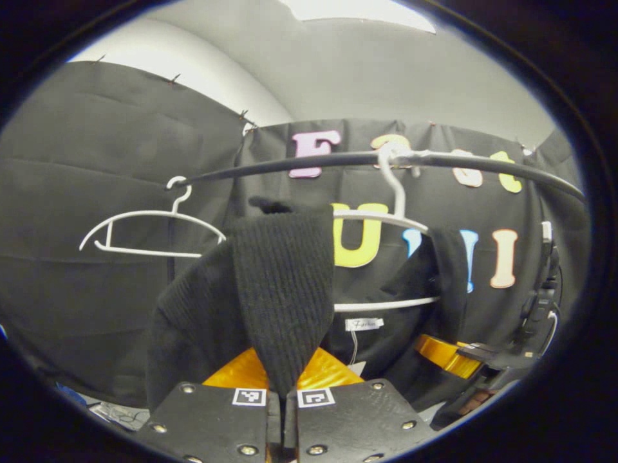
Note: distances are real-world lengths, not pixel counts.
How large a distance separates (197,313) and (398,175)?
3.299ft

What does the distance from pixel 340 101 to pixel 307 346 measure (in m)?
2.953

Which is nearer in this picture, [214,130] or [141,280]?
[141,280]

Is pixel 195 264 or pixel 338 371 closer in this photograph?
pixel 338 371

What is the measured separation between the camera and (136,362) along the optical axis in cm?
50.5

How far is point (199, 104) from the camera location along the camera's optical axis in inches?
36.67

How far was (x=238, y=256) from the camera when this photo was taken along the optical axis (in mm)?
113

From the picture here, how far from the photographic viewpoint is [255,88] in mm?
1807

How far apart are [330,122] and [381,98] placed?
169.6 centimetres

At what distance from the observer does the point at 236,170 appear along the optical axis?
0.320 meters

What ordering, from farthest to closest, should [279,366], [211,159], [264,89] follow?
1. [264,89]
2. [211,159]
3. [279,366]

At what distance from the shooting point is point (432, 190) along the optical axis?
84.0 centimetres

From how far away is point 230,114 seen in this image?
117.7 centimetres

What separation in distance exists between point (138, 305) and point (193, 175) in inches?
31.36

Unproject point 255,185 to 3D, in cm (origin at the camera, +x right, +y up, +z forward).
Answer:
(-30.1, 30.1, 111.9)

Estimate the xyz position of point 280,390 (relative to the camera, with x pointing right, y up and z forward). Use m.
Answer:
(-0.010, -0.086, 0.070)

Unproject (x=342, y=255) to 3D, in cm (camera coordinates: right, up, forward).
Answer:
(15.0, -12.1, 90.5)

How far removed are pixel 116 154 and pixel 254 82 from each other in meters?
2.074

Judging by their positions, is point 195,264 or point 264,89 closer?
point 195,264

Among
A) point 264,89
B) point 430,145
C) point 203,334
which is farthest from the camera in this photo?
point 264,89

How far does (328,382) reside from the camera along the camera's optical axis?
0.076 m

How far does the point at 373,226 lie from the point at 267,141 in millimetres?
895

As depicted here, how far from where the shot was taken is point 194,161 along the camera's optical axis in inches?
36.93
